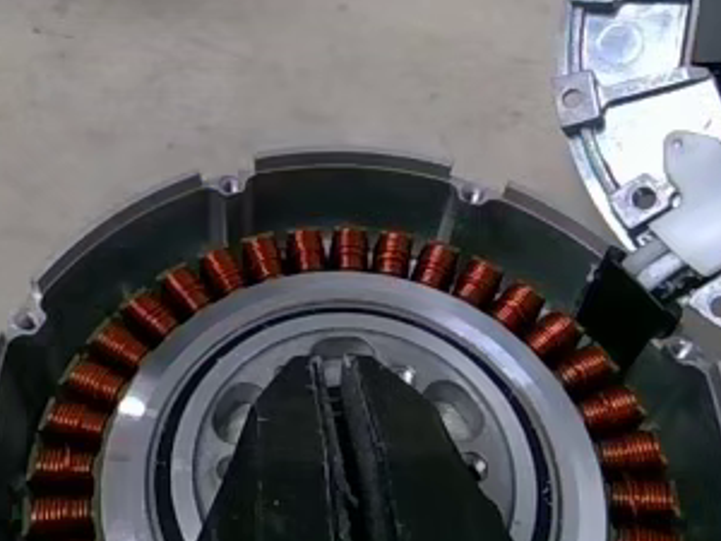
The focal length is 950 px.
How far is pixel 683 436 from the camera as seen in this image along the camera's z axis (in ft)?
0.370

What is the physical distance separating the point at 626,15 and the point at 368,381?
6.6 cm

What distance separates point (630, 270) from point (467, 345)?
0.081ft

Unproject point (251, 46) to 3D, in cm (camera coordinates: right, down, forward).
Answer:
(-2.1, -4.3, 18.1)

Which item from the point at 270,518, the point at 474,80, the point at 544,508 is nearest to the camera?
the point at 270,518

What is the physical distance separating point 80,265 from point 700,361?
7.6cm

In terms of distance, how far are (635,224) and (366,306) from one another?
0.036 m

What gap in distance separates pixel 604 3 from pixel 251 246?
0.056 m

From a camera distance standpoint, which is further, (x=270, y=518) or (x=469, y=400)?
(x=469, y=400)

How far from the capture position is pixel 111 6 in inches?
7.32

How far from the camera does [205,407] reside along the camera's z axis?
0.352 ft

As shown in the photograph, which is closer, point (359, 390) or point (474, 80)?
point (359, 390)

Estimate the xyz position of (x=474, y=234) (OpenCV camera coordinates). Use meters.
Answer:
(0.015, -0.005, 0.132)

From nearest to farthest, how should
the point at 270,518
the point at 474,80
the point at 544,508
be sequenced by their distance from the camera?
the point at 270,518, the point at 544,508, the point at 474,80

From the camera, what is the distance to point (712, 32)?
127 mm

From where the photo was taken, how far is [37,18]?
18.2 cm

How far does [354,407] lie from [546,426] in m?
0.027

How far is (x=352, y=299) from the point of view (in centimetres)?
11.4

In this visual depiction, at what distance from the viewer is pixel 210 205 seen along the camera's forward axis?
0.129m

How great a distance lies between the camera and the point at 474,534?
2.87 inches

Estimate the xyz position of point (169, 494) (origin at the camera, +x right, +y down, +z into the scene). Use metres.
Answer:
(-0.021, 0.024, 0.101)

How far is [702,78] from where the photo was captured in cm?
12.4
